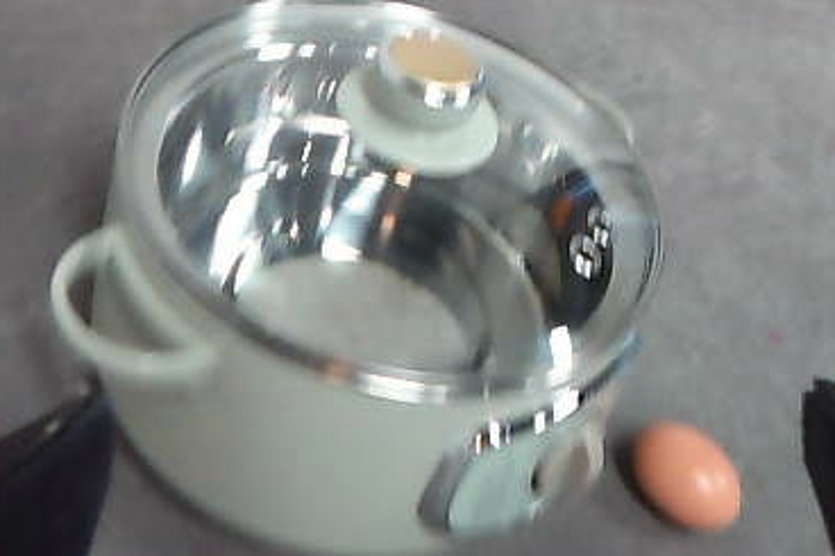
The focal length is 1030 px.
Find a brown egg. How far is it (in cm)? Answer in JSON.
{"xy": [686, 473], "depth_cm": 50.8}
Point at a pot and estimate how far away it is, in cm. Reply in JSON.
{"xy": [368, 262], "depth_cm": 58.1}
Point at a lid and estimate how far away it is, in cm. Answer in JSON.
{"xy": [516, 250], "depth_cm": 54.8}
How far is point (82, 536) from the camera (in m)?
0.121
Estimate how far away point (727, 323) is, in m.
0.643
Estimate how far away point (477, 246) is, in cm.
56.0
